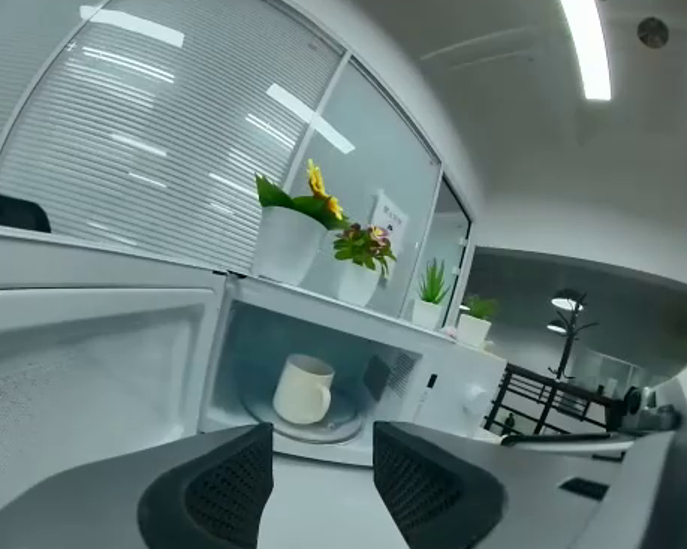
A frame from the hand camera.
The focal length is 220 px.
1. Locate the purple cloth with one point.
no purple cloth in this image
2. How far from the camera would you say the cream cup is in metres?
0.294 metres
